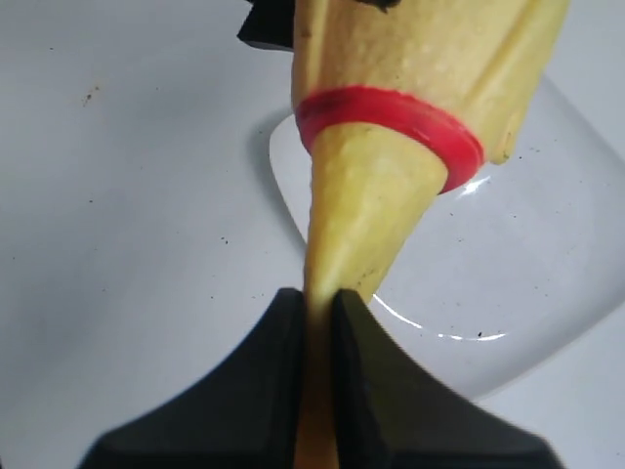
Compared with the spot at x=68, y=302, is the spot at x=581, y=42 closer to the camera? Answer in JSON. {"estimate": false}
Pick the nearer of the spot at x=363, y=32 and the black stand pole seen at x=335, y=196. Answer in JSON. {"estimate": null}
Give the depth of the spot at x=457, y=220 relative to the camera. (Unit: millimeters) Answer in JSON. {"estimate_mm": 359}
